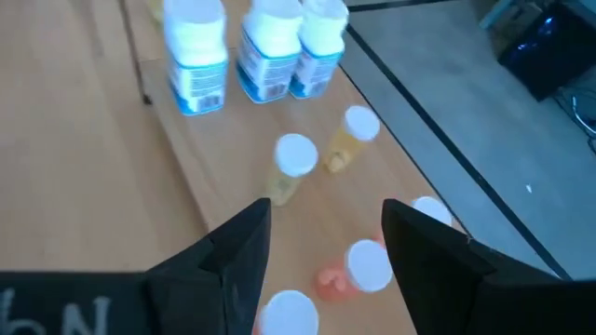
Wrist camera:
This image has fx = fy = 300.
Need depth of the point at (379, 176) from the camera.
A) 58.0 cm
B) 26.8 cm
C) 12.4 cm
B)
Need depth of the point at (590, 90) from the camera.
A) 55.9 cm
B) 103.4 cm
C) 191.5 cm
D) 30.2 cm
C)
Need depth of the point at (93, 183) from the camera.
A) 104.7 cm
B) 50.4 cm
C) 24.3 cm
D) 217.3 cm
C)
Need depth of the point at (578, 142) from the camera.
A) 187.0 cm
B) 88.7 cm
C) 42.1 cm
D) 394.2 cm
A)
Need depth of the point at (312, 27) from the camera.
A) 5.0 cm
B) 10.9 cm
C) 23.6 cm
C)
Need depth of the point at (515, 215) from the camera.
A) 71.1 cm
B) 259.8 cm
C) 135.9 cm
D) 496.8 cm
C)
